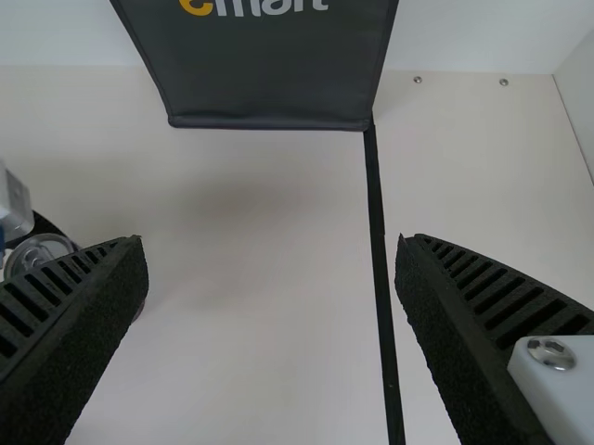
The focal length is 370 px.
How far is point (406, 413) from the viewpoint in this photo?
37.9 cm

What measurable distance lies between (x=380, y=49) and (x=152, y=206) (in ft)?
1.113

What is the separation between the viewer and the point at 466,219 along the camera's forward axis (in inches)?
18.71

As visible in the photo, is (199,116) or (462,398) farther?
(199,116)

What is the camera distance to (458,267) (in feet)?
0.309

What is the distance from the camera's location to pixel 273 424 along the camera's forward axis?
37.4 centimetres

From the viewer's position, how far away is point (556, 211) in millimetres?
482

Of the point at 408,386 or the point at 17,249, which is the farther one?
the point at 408,386

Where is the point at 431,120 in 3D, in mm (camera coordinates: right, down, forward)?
(200, -153, 544)

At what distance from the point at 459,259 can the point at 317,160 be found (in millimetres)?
425

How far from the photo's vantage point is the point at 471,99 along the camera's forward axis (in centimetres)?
56.1

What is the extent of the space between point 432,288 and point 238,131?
1.576 feet

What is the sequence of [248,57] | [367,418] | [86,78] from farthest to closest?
[86,78] → [248,57] → [367,418]

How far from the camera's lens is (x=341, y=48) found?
1.346ft

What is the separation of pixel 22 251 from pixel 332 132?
0.395 metres

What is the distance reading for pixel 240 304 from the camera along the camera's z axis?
425 millimetres

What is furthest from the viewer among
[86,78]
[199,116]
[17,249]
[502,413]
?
[86,78]

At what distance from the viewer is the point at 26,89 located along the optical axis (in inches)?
21.85

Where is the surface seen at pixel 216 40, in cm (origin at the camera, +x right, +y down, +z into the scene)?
(-9.0, -20.2, 40.1)

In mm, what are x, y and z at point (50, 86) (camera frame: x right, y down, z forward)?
(-383, -210, 558)

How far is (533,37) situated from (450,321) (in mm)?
620

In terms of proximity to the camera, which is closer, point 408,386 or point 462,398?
point 462,398

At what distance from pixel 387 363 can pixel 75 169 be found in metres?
0.475
